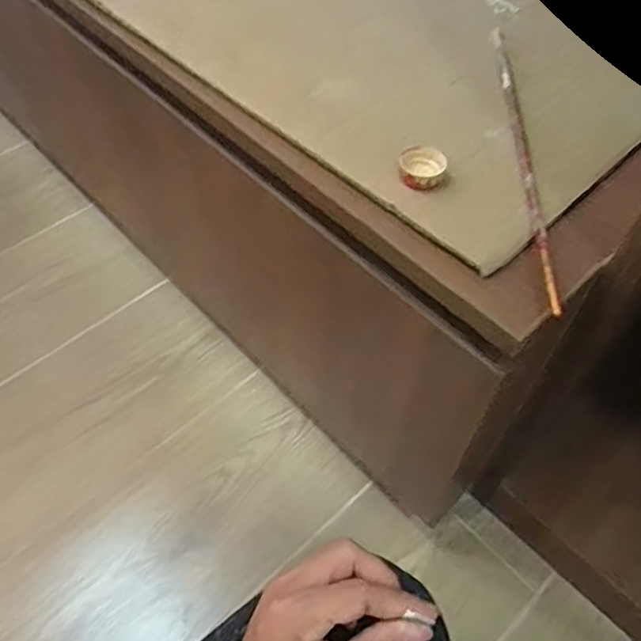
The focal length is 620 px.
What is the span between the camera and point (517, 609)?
0.63 meters

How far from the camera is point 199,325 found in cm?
82.4

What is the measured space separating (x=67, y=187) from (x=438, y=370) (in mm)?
759

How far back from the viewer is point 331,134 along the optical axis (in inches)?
17.09

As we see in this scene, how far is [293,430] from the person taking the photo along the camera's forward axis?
0.74 m

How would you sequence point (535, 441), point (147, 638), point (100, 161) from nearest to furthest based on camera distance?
point (147, 638)
point (535, 441)
point (100, 161)

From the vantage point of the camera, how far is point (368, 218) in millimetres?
410

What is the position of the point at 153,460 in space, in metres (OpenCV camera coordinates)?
(-0.193, 0.162, 0.715)

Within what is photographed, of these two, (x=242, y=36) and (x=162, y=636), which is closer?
(x=242, y=36)

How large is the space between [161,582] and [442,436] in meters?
0.35

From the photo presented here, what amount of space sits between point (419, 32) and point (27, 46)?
82.0cm

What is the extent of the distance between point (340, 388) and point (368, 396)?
0.06 m

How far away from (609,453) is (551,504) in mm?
81

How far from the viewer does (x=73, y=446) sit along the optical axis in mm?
724

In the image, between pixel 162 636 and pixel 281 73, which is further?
pixel 162 636

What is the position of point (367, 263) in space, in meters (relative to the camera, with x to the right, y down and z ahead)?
(0.033, -0.040, 0.432)

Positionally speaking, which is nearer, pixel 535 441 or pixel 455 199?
pixel 455 199

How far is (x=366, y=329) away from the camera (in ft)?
1.63

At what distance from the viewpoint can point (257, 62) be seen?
48.5 centimetres

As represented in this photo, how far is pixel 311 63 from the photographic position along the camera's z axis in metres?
0.48

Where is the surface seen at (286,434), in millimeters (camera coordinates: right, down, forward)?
(-40, 136, 734)

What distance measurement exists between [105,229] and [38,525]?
1.431ft

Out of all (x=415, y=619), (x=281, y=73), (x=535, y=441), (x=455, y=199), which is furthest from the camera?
(x=535, y=441)
